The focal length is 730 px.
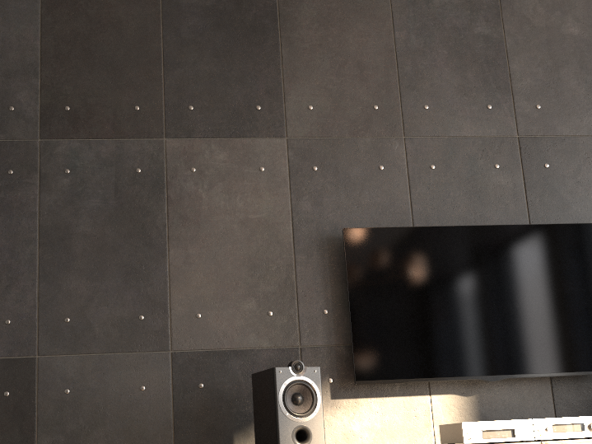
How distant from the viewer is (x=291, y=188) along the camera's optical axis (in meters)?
3.50

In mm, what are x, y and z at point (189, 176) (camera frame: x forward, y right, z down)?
(3441, -502, -212)

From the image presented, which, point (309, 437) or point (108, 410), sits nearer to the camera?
point (309, 437)

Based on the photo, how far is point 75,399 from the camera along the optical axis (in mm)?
3048

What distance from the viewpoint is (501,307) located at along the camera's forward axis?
3400mm

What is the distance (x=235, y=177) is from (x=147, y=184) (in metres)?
0.42

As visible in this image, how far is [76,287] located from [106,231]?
0.29 m

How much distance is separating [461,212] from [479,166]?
0.26 m

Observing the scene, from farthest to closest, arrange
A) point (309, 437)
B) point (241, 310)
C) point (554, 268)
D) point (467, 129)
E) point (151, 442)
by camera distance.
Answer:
point (467, 129) → point (554, 268) → point (241, 310) → point (151, 442) → point (309, 437)

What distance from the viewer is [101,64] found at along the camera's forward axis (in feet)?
11.6

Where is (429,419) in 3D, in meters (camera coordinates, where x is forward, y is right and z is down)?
(3.27, 0.60, 0.89)

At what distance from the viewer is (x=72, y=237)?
3.26 metres

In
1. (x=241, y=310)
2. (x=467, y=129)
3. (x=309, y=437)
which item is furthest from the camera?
(x=467, y=129)

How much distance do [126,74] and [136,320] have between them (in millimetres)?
1207

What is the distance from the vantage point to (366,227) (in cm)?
341

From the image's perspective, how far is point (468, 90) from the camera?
3.82m

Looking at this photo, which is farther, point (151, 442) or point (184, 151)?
point (184, 151)

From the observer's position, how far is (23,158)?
11.0 feet

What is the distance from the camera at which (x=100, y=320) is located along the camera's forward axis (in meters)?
3.17

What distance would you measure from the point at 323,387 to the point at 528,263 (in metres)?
1.13

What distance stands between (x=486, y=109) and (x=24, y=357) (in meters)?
2.53

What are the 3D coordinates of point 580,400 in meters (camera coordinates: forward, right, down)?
(3.41, 1.32, 0.83)
